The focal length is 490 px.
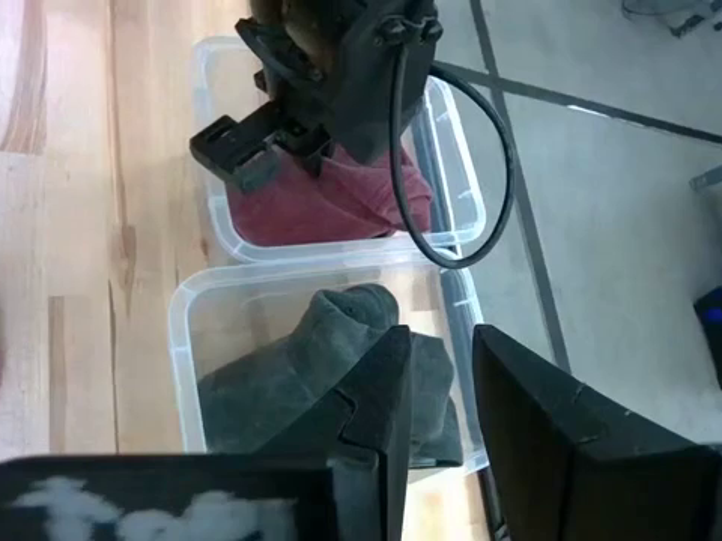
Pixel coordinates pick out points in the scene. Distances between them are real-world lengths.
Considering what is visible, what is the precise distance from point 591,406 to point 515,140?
221.7 centimetres

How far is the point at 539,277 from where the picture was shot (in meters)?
1.957

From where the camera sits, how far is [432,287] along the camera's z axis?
1.891ft

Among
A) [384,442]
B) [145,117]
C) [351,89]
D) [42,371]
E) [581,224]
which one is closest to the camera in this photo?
[384,442]

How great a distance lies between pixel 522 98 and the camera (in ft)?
7.215

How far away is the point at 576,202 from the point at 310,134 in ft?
7.013

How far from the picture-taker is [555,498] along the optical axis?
0.205 ft

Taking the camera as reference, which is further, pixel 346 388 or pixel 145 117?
pixel 145 117

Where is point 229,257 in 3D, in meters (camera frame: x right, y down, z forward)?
(-0.092, -0.009, 0.356)

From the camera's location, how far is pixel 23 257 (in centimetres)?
43.2

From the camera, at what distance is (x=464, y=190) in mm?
477

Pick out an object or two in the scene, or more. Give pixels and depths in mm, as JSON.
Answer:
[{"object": "grey hat", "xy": [321, 374], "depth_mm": 362}]

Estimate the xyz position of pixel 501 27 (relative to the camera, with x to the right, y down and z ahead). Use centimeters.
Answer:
(66.6, -115.0, 226.1)

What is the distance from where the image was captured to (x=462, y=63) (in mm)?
2082

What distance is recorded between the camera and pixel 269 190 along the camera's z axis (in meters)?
0.415

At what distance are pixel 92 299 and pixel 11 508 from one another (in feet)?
1.497

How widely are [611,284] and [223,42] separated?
7.131 feet

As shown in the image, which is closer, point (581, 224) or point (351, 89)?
point (351, 89)
